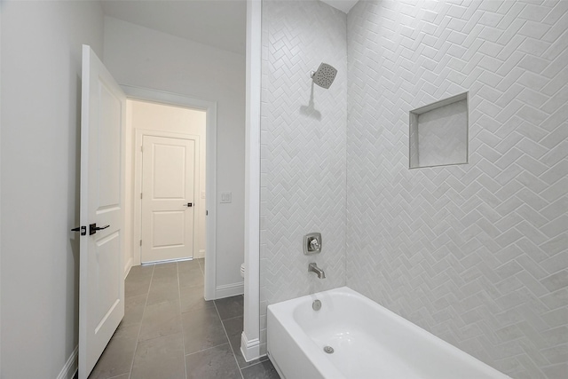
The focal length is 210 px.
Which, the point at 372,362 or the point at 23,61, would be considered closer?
the point at 23,61

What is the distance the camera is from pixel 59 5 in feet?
3.91

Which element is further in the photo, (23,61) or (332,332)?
(332,332)

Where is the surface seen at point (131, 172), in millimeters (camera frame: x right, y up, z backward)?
(-2329, 258, -3258)

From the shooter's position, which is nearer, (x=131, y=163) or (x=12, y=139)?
(x=12, y=139)

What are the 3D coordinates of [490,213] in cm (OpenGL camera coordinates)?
(92, -11, -95)

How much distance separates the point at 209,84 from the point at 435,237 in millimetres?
2446

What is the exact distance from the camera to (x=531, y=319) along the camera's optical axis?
84 cm

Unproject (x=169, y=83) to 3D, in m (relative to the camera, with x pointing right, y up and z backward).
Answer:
(-1.15, 1.07, -2.15)

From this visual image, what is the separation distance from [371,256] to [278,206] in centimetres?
76

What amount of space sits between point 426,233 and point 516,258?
362 mm

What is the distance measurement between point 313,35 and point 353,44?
1.08 feet

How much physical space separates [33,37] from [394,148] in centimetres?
197

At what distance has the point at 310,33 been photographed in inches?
63.5

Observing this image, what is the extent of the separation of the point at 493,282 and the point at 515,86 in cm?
84

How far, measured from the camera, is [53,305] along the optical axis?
44.7 inches

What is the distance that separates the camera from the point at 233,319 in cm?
192

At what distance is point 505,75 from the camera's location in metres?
0.90

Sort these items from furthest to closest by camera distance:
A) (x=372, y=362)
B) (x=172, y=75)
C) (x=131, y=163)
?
(x=131, y=163) → (x=172, y=75) → (x=372, y=362)

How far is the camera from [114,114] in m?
1.69

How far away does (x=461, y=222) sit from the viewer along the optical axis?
1052 mm

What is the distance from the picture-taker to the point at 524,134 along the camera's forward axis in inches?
33.9

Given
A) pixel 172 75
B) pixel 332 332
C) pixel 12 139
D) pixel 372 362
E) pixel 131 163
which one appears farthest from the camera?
pixel 131 163
